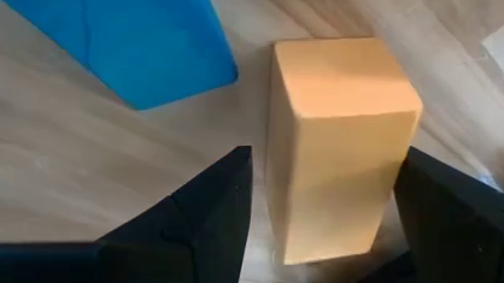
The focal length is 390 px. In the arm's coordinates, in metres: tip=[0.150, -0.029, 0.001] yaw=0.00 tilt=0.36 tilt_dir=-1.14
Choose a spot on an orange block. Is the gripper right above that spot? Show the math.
Orange block: pixel (345, 106)
Going straight down, the gripper lands at: (325, 160)
Error right in the picture ≈ 0.000 m
Error up in the picture ≈ 0.029 m
Picture right, in the arm's axes = (cos(yaw), sin(yaw)) = (cos(0.00), sin(0.00)) = (1.000, 0.000)
Picture up, in the arm's axes = (-sin(yaw), cos(yaw)) = (0.000, 1.000)
Move = error right × picture right + error up × picture up = 0.000 × (1.000, 0.000) + 0.029 × (0.000, 1.000) = (0.000, 0.029) m
Goal = tip + move = (0.150, -0.029) + (0.000, 0.029) = (0.150, 0.000) m
Distance to move = √(0.000² + 0.029²) = 0.029 m
Lined up (within 0.02 m)? 0.029 ≥ 0.02, so no
